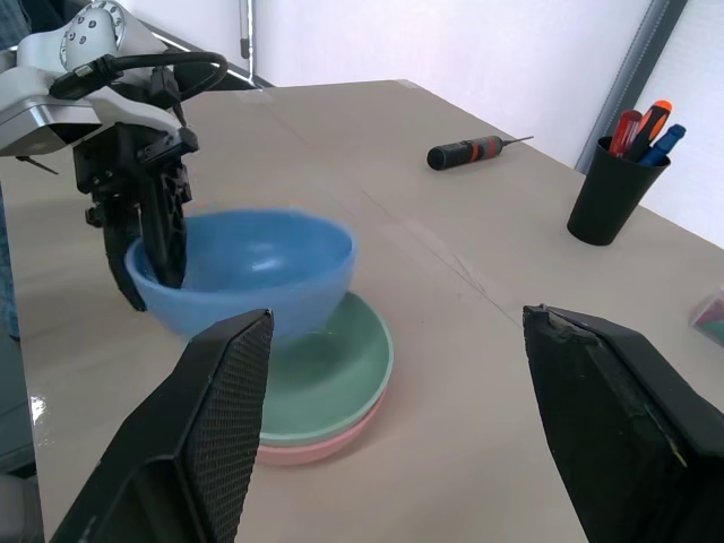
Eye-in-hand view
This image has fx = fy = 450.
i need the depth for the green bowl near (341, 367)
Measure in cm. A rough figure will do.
Approx. 34 cm
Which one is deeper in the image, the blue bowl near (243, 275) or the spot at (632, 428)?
The blue bowl near (243, 275)
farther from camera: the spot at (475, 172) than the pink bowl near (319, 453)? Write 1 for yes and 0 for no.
1
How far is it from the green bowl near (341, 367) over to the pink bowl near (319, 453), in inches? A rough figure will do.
Approx. 3 in
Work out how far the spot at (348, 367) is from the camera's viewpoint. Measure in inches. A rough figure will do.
Approx. 13 in
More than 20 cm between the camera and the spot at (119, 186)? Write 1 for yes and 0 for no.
1
